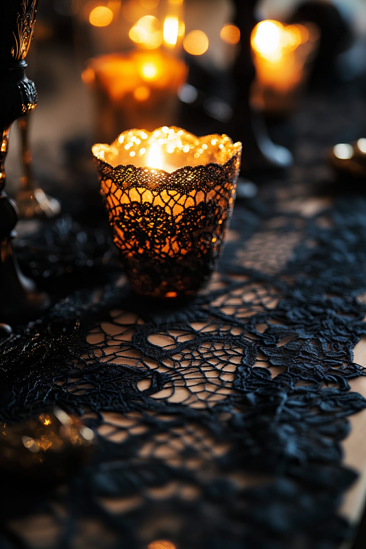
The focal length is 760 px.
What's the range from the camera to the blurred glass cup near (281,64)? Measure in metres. roughly 0.577 metres
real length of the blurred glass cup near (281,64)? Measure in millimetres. roughly 70 millimetres
